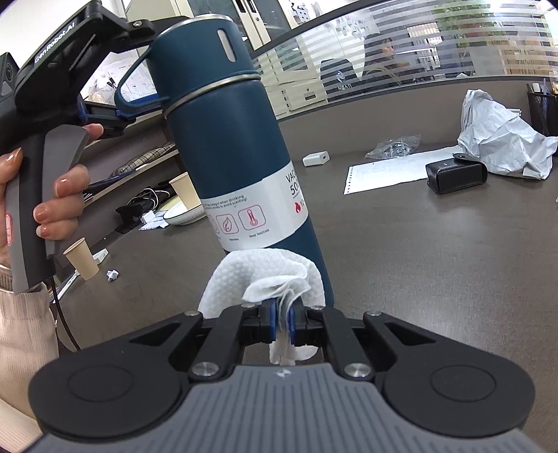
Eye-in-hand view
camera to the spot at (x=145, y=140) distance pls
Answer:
94.8 centimetres
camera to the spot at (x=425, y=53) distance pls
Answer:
34.4 centimetres
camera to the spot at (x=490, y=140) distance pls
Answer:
24.1 centimetres
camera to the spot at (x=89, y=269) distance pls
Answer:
49.0 centimetres
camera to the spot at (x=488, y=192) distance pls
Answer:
22.8 centimetres
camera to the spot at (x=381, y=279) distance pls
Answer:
19.4 centimetres
